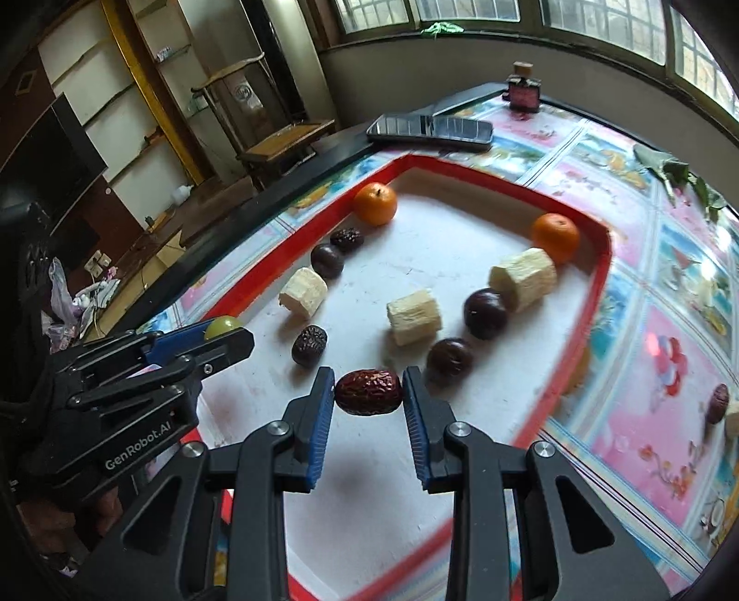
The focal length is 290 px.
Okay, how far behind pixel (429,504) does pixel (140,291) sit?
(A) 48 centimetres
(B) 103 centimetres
(B) 103 centimetres

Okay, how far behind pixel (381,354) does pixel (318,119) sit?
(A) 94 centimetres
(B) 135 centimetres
(B) 135 centimetres

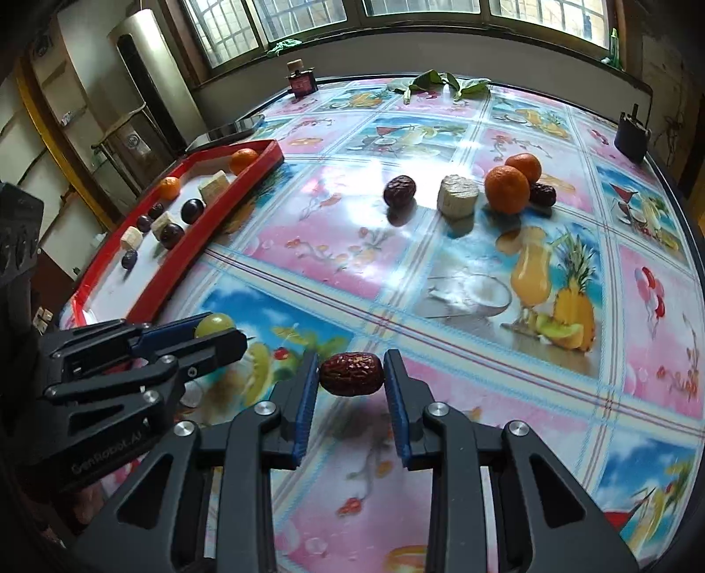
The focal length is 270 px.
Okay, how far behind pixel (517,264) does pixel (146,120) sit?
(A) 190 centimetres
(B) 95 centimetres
(B) 95 centimetres

